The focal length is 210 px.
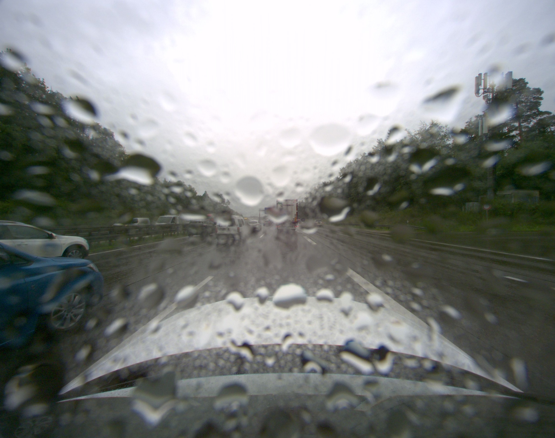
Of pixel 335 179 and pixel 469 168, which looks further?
pixel 335 179

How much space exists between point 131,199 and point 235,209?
7585 centimetres

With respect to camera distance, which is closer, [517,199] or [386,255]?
[386,255]

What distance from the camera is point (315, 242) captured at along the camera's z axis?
13.1 metres

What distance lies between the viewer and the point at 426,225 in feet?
76.5

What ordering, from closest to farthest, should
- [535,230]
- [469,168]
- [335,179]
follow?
[535,230]
[469,168]
[335,179]

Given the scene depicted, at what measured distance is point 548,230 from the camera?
1755 centimetres

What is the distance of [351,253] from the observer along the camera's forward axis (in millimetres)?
8846

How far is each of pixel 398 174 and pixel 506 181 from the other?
44.9 feet

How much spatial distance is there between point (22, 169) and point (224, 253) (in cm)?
5187

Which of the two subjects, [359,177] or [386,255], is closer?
[386,255]

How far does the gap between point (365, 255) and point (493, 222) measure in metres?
22.2

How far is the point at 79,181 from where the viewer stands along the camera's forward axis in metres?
41.5

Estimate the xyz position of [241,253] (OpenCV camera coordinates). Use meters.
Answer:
(-2.85, 2.51, 14.86)

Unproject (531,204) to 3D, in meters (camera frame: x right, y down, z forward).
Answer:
(25.77, -1.31, 21.37)

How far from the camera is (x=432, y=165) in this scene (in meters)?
24.4

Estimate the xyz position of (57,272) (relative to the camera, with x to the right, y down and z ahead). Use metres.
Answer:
(-2.98, 0.72, 2.76)

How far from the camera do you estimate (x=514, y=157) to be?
3018 cm

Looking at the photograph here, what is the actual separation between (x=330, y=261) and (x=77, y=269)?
660 cm

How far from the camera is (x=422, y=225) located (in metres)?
24.8

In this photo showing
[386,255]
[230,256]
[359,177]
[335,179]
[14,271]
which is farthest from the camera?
[335,179]

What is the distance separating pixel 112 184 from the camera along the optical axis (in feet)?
179

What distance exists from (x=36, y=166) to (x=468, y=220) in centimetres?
6398
